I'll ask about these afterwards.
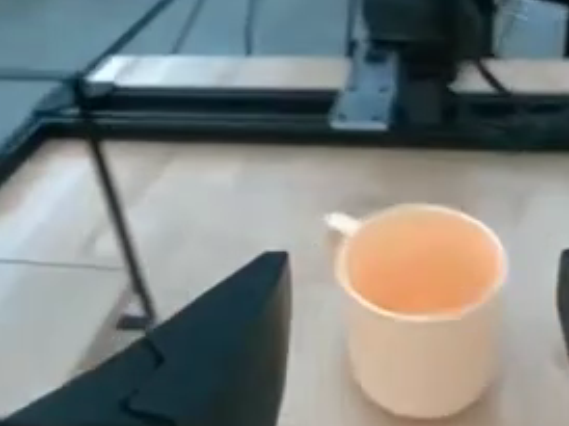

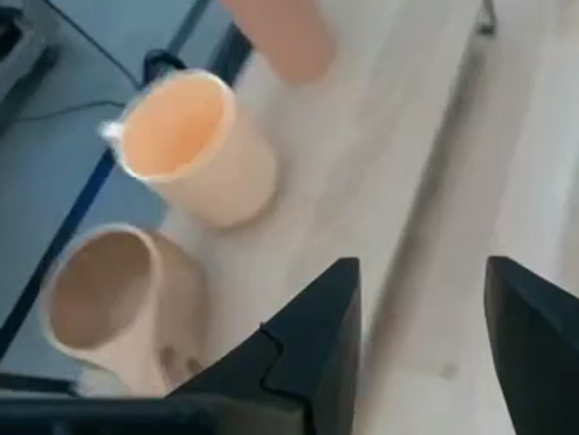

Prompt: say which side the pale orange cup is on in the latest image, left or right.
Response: left

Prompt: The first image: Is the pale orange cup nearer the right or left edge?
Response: right

